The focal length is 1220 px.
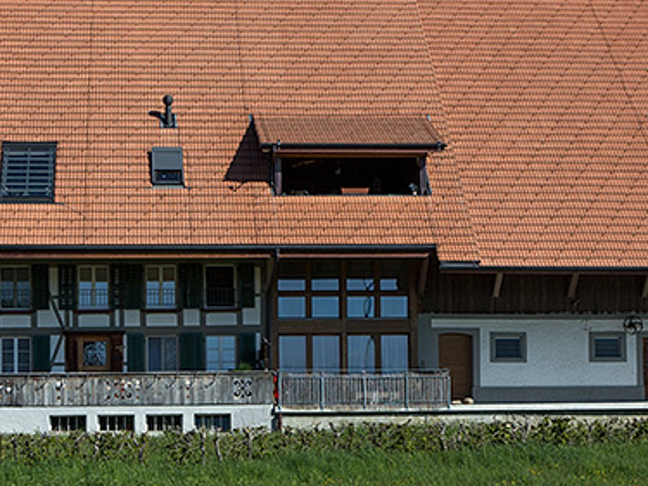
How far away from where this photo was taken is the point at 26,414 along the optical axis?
86.1 feet

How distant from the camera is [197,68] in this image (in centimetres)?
3195

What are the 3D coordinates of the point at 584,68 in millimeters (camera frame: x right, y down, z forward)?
(7155, -4788, 33682)

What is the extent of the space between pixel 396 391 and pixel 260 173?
632 cm

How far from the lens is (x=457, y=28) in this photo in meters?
34.9

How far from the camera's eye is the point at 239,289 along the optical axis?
28.7 metres

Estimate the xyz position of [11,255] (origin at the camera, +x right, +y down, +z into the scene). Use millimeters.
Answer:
(-6936, 267, 27084)

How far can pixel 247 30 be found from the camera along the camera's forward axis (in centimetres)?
3340

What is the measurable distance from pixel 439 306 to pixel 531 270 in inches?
93.8

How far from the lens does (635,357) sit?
2964 centimetres

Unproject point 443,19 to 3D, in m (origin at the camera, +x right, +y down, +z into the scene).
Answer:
(3.42, -6.40, 35.21)

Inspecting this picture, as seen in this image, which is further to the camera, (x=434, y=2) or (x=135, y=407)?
(x=434, y=2)

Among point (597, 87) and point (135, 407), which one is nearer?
point (135, 407)

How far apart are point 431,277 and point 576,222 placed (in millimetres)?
3716

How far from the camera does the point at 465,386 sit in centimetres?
2953

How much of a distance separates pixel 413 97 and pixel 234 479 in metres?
14.7

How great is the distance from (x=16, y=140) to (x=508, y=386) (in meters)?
13.2

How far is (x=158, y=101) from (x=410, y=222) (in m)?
7.46

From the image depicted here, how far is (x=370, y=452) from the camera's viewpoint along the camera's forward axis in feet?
69.8

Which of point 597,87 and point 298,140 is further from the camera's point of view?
point 597,87

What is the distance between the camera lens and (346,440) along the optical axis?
72.8 feet
